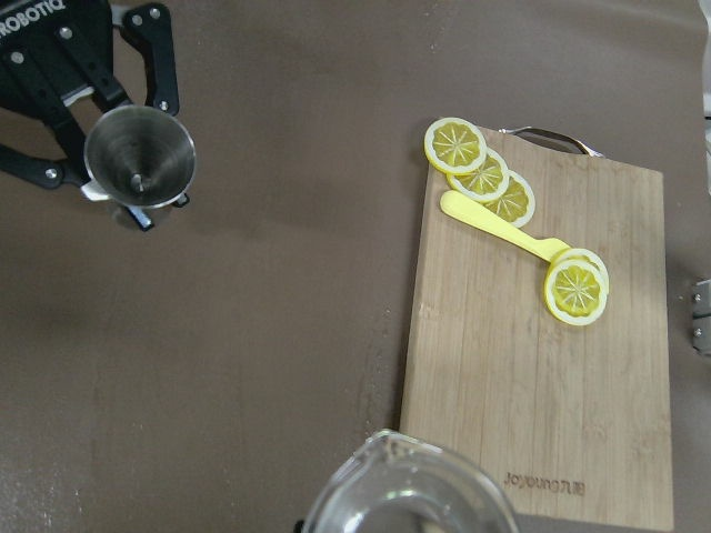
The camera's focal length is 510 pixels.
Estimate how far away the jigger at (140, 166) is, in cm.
23.7
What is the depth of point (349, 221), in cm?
45.1
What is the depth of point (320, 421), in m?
0.40
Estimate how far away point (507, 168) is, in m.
0.47
